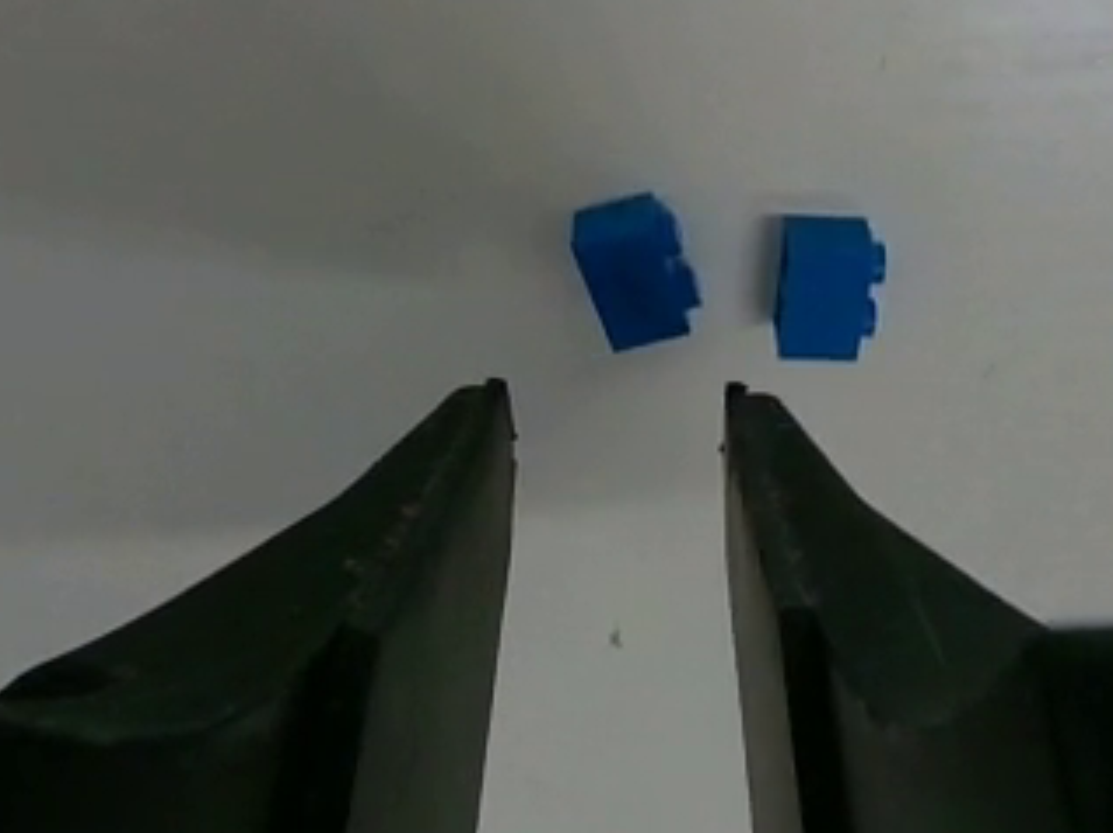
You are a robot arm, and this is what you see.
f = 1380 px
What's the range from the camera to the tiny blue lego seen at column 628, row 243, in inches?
It's roughly 6.1in from the lens.
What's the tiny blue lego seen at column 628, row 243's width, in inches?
I'd estimate 0.4in.
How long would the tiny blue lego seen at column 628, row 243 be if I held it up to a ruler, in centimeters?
Somewhere around 1.8cm.
